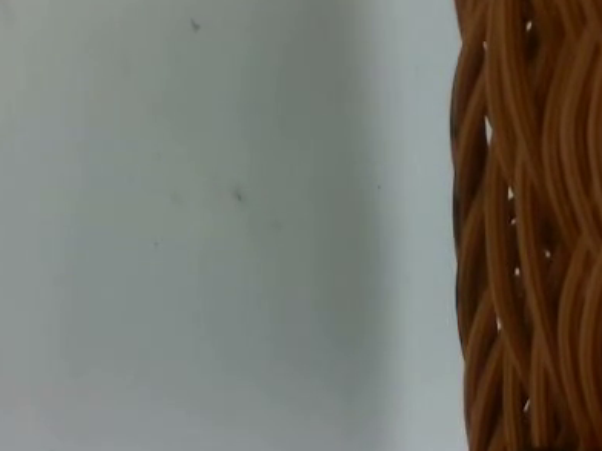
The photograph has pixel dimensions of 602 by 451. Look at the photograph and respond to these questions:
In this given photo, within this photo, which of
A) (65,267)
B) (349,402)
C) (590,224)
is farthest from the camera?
(349,402)

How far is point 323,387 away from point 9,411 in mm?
117

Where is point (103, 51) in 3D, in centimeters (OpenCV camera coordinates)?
(-6.3, -5.6, 30.2)

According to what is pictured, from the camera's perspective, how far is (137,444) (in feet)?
0.972

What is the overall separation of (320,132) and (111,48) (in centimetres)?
8.6

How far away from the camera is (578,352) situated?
10.2cm

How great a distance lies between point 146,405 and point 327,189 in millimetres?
107

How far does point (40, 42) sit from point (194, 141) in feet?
0.196

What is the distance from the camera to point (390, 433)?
0.359 m

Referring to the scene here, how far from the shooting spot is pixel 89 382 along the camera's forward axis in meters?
0.289

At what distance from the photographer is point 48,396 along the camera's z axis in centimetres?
28.0

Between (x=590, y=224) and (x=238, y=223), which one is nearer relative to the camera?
(x=590, y=224)

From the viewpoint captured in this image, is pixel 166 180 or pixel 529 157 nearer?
pixel 529 157

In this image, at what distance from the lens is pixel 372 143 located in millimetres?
366

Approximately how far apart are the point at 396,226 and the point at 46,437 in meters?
0.159

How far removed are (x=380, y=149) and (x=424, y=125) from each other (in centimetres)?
2.5

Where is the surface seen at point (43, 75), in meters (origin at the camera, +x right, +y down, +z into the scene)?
(-0.080, -0.046, 0.289)

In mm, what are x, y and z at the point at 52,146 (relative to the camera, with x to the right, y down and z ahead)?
(-77, -25, 289)

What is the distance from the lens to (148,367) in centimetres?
30.1

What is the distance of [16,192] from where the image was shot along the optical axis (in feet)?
0.920

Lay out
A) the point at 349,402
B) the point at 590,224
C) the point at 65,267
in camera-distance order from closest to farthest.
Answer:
1. the point at 590,224
2. the point at 65,267
3. the point at 349,402

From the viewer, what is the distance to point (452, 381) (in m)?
0.377

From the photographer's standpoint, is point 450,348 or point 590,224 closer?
point 590,224
